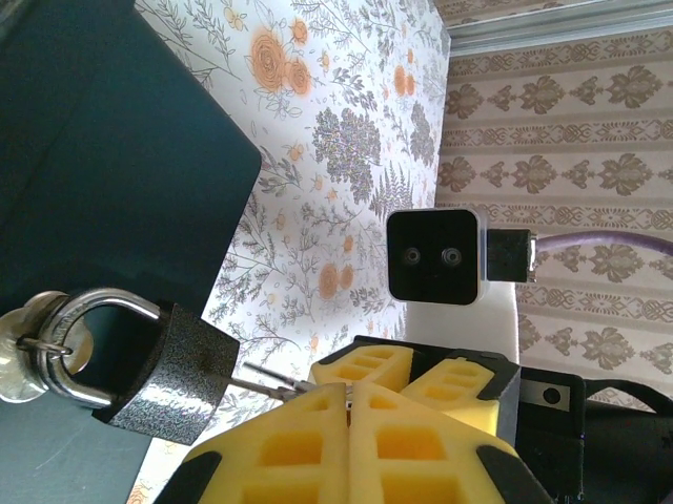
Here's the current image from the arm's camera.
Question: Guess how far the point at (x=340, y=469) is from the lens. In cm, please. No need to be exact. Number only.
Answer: 6

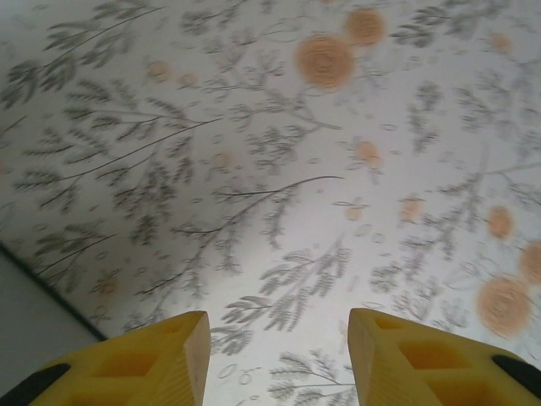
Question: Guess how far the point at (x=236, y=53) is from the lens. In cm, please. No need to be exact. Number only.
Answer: 21

